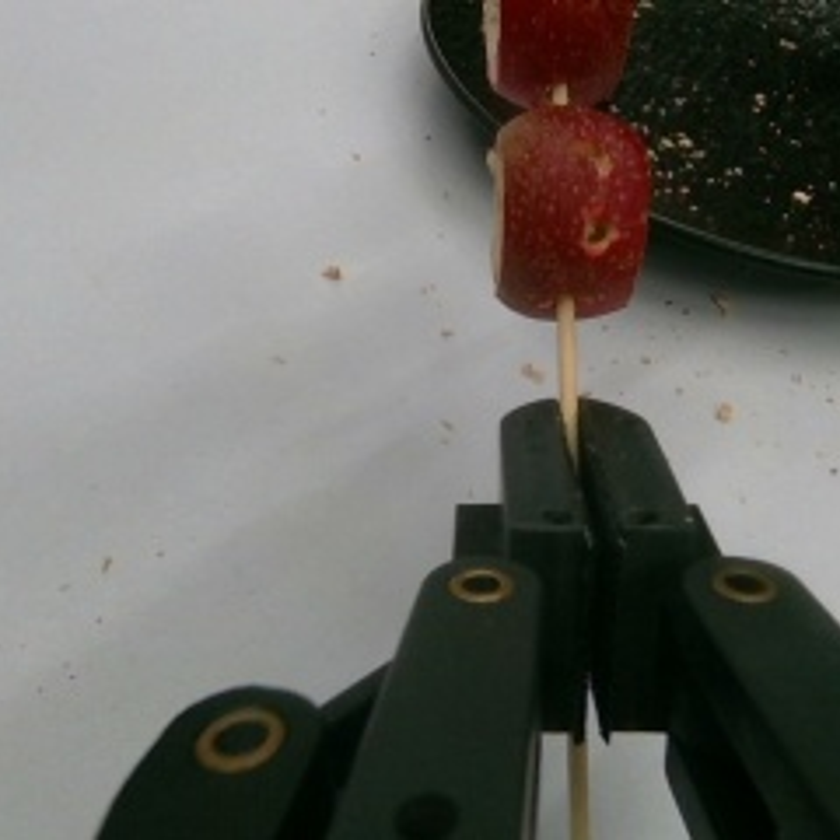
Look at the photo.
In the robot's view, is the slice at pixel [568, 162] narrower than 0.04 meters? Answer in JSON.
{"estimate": true}
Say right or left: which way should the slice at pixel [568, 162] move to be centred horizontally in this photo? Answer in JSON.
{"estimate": "left"}
